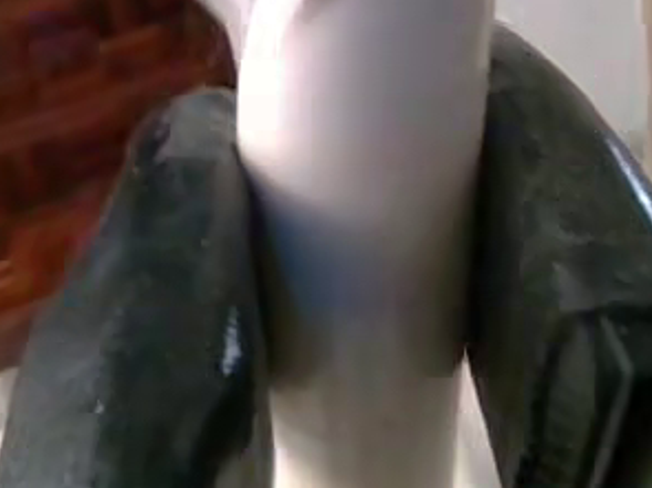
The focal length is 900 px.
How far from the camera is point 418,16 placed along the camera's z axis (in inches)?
2.46

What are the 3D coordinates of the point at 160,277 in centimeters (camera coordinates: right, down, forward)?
(-1.1, 0.2, 6.1)

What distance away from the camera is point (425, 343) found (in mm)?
83

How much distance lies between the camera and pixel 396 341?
8.1 cm

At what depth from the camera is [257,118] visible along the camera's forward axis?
7.1cm

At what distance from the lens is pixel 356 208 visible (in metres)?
0.071

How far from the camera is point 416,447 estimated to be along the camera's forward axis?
9.4cm

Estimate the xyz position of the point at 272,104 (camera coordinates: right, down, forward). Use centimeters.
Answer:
(-0.4, -1.1, 6.9)

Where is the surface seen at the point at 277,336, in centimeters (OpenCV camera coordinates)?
(-0.5, 0.8, 8.3)

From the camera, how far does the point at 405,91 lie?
6.6 centimetres

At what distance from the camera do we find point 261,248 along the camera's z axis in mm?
77

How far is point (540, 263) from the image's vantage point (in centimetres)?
6.5
